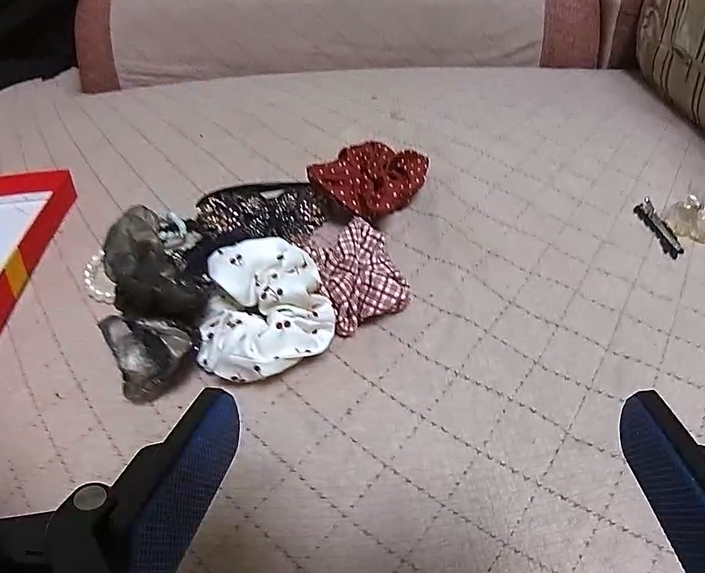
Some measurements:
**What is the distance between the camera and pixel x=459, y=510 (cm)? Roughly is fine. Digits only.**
21

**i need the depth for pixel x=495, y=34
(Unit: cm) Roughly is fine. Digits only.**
60

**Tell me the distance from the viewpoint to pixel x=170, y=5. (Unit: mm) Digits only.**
588

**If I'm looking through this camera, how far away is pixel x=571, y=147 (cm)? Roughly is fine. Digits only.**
44

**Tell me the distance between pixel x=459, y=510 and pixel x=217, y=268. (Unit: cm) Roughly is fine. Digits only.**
18

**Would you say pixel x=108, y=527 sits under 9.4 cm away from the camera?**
Yes.

